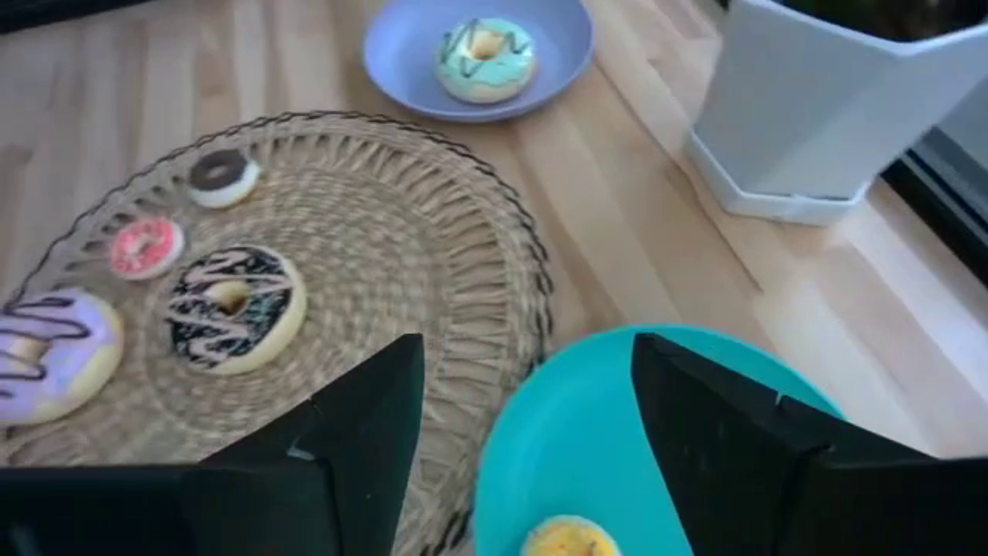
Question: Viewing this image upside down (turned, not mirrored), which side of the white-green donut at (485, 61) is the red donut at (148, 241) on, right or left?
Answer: right

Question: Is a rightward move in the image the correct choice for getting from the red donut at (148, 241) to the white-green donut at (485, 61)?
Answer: yes

